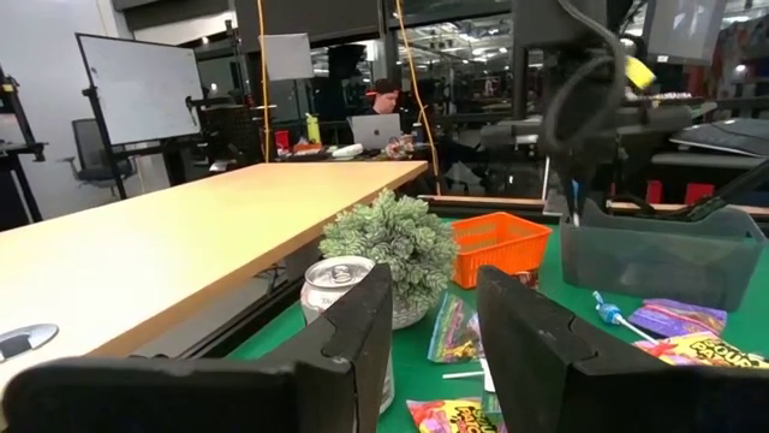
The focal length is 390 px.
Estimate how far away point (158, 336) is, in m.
0.47
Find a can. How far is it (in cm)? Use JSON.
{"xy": [334, 274], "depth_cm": 29.5}
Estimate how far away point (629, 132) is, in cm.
35.8
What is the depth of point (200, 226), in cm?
81.1
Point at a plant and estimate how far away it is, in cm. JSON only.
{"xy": [388, 232], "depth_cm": 39.1}
